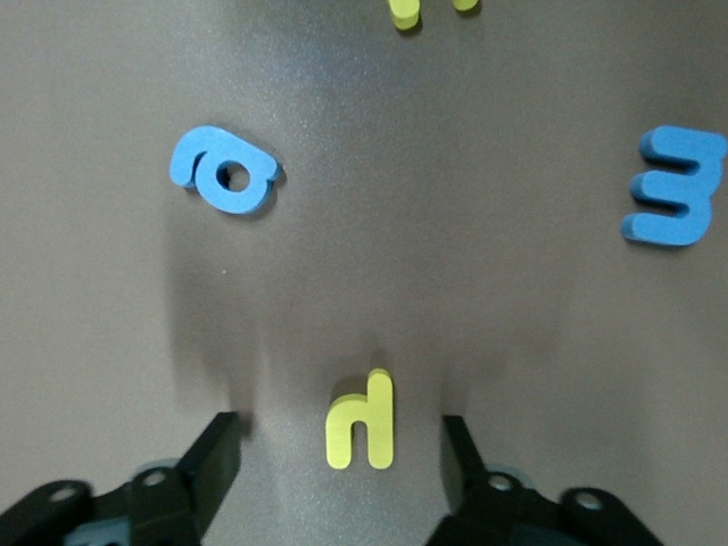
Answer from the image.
The distance from the camera to point x=83, y=82 is 14.9 centimetres.
From where the picture was taken, point x=320, y=69 is about 14.6 centimetres away.
The 3D distance between point x=107, y=198 and point x=402, y=338 comes to 11.3 centimetres.
Measured from the camera, point x=107, y=198 is 15.2 centimetres away.
In camera coordinates, point x=145, y=311 has a depth of 15.5 centimetres.
